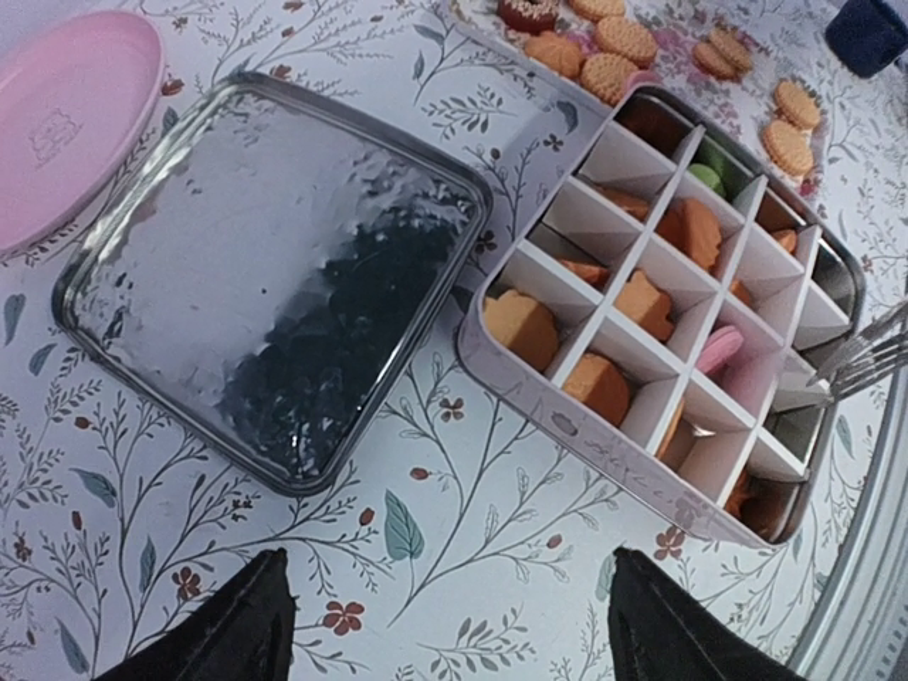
Which side edge of the frame is the lid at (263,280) closest to: left or right?
Left
As the wrist camera sees it, which direction, right or left, brings the gripper toward contact with the lid?
Left
